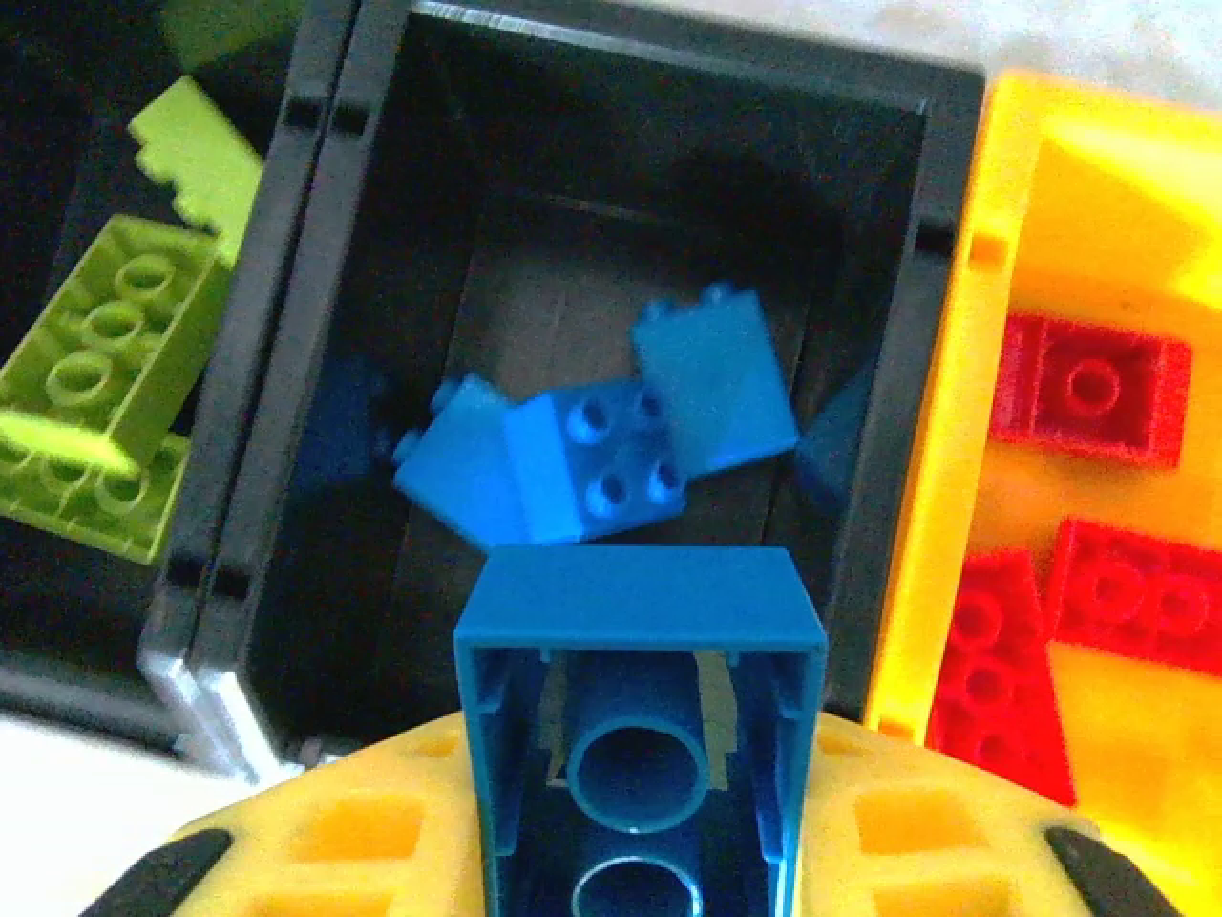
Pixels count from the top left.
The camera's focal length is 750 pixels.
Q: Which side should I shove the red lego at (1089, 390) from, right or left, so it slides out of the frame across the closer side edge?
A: left
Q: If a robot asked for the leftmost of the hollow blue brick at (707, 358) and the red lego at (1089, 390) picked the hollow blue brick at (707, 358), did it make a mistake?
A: no
